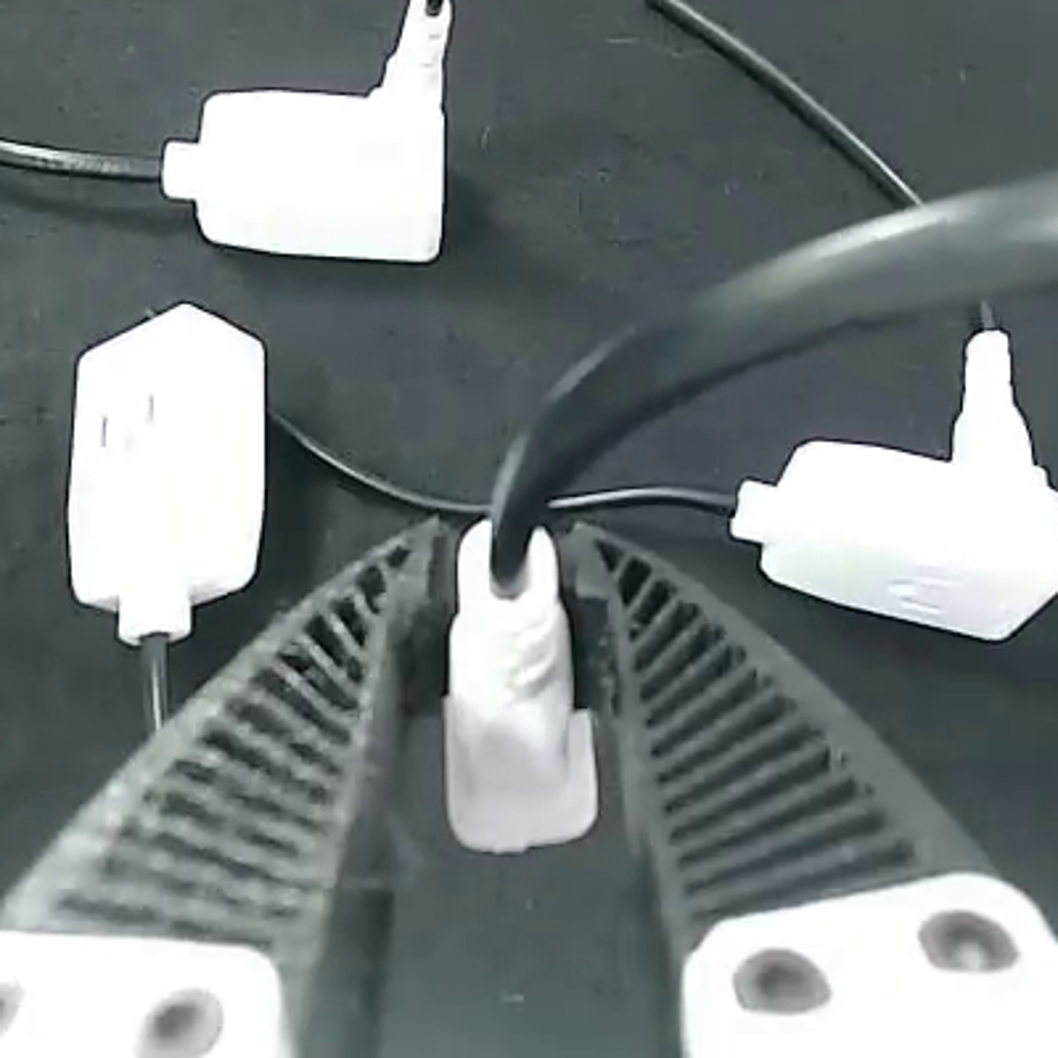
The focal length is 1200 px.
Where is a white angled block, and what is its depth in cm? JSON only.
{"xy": [913, 538], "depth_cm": 20.5}
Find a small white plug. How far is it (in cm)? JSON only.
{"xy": [514, 715], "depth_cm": 11.9}
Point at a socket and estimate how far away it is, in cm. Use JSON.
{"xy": [165, 450], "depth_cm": 20.3}
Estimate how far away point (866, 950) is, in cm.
7.6
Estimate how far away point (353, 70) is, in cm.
27.8
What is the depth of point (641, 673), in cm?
10.7
